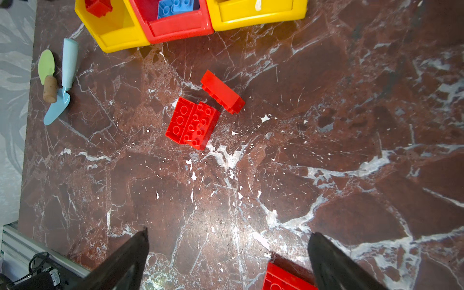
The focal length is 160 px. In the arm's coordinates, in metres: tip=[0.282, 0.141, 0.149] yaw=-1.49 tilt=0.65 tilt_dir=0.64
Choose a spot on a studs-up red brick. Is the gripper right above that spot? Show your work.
Studs-up red brick: at (194, 120)
Where the gripper would land: (265, 192)
Gap right in the picture ≈ -0.099 m
Gap up in the picture ≈ 0.097 m
Picture right, in the arm's axes = (cos(yaw), sin(yaw)) = (cos(-1.49), sin(-1.49)) = (0.081, -0.997)
Picture up, in the arm's axes = (-sin(yaw), cos(yaw)) = (0.997, 0.081)
Move = gap right × picture right + gap up × picture up = -0.099 × (0.081, -0.997) + 0.097 × (0.997, 0.081) = (0.089, 0.107) m
Goal = tip + move = (0.282, 0.141) + (0.089, 0.107) = (0.371, 0.248) m
Length of the move = √(0.089² + 0.107²) = 0.139 m
Lined up (within 0.02 m)? 0.139 ≥ 0.02, so no
